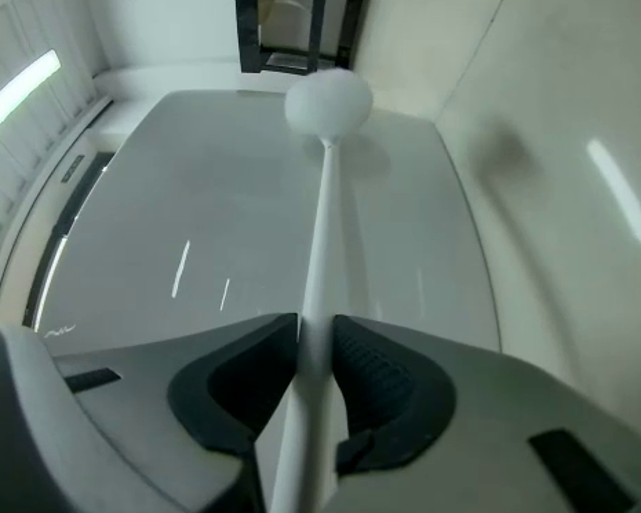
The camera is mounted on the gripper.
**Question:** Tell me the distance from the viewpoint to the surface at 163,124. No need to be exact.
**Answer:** about 27 centimeters

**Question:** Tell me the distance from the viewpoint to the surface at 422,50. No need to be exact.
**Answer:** about 33 centimeters

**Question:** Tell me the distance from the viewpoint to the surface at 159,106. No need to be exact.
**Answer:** about 28 centimeters

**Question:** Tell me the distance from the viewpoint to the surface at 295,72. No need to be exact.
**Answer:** about 118 centimeters

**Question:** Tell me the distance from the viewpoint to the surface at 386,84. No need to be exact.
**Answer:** about 58 centimeters

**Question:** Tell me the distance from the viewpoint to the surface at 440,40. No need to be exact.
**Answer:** about 25 centimeters

